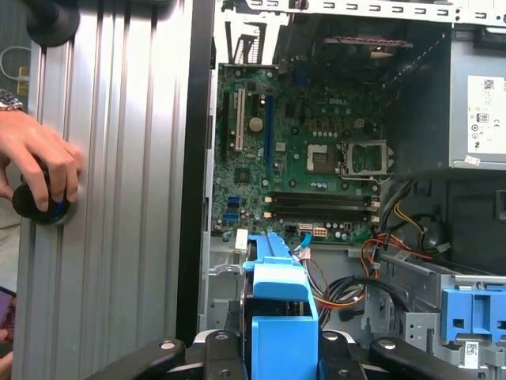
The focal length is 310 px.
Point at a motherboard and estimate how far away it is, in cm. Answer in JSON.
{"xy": [303, 161], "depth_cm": 44.3}
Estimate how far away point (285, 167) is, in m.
0.442
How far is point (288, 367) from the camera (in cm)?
10.4
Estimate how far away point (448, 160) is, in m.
0.306
